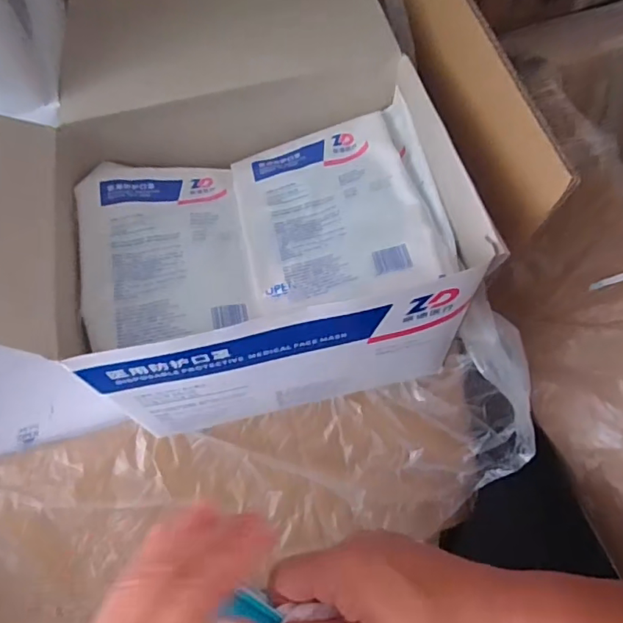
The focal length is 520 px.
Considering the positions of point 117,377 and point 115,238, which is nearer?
point 117,377

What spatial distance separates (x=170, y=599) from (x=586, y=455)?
18.46 inches

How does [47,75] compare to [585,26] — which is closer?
[47,75]

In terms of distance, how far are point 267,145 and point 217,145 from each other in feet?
0.14

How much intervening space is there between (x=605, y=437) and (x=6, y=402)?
22.64 inches

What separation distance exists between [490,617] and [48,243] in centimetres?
31.2

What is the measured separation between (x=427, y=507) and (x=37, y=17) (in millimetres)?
547

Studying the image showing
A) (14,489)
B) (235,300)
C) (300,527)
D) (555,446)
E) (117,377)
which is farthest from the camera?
(555,446)

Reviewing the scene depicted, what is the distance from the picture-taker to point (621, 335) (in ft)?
1.69

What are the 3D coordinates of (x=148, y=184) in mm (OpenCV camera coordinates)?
(-128, -100, 409)

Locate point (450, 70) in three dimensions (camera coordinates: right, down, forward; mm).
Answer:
(103, -179, 386)

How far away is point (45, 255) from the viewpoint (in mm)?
315

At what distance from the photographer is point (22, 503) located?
0.45 m

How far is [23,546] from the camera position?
0.46 meters

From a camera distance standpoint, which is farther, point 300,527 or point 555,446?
point 555,446

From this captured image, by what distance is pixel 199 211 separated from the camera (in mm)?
400

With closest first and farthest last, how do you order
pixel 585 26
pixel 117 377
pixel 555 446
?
1. pixel 117 377
2. pixel 555 446
3. pixel 585 26

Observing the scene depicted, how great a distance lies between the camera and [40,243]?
1.054ft

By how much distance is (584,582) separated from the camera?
233mm

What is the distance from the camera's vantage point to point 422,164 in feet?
1.28

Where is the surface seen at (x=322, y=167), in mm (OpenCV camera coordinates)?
(9, -113, 409)

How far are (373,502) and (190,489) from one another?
0.569 ft

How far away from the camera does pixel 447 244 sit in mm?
358
